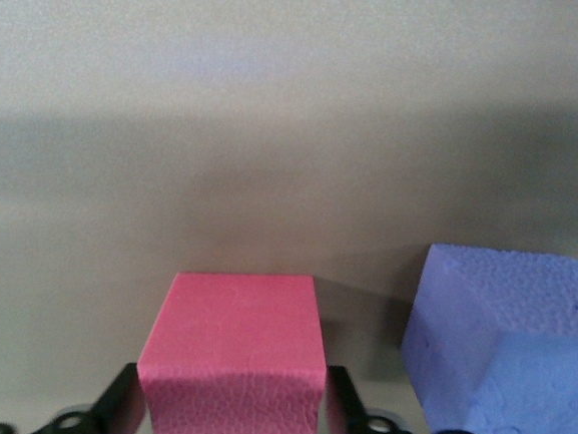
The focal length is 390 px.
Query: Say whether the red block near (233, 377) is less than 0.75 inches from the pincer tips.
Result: Nope.
